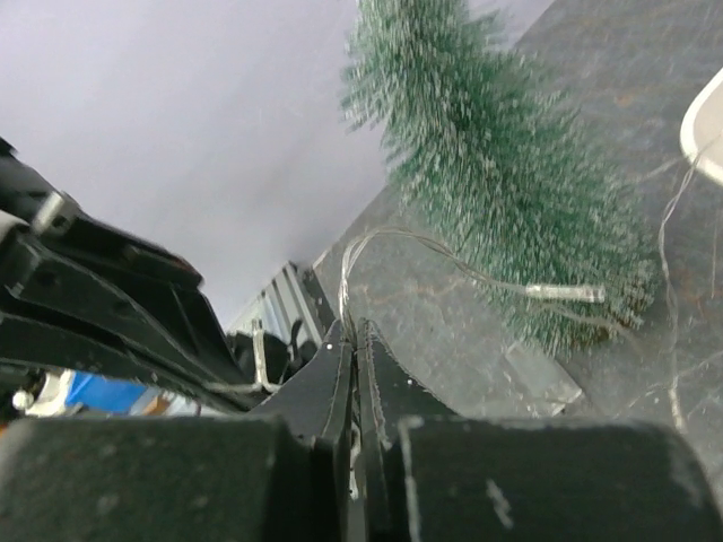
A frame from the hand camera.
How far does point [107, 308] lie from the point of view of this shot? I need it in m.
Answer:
0.213 m
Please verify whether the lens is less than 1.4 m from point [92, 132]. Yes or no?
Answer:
yes
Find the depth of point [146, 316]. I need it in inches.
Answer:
8.8 in
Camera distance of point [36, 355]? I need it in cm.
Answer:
20.5 cm
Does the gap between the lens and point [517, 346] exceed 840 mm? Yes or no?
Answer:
no
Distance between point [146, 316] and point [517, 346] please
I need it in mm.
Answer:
355 mm
